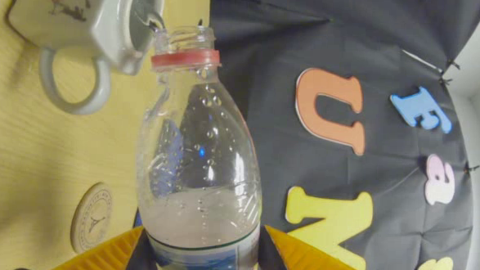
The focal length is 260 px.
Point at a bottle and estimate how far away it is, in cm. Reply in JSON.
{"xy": [195, 154], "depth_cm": 10.6}
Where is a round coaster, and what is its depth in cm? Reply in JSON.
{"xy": [90, 223], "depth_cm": 33.3}
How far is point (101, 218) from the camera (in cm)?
37.6
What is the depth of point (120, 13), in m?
0.142
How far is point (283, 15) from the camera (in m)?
1.087
